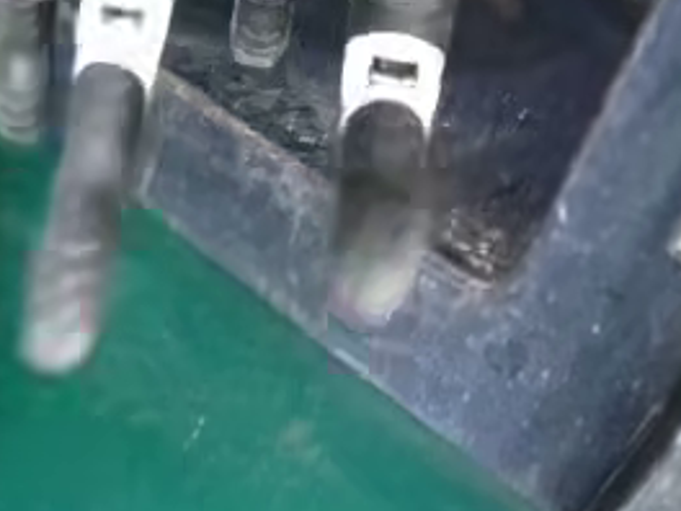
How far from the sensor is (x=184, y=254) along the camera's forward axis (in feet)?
0.748

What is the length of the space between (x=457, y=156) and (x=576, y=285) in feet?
0.215

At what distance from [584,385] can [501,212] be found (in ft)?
0.161

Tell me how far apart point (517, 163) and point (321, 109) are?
0.174 feet

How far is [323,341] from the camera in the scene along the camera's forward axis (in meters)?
0.213

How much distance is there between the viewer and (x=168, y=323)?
21.4 centimetres

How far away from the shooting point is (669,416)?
0.153 metres

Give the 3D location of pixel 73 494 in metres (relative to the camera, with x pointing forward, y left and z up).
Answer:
(0.174, 0.049, -0.047)

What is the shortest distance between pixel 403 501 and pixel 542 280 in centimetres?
5.7

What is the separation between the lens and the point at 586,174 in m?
0.162

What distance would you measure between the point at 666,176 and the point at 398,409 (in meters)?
0.086

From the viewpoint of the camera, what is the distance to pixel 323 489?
194 mm

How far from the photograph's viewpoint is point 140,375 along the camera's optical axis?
0.660 ft

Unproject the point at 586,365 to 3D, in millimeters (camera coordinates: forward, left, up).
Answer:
(176, -46, -21)

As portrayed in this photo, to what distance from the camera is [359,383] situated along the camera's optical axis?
0.709 feet

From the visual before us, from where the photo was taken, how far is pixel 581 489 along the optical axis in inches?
7.36

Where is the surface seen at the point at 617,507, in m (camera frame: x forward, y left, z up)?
(0.148, -0.045, -0.041)
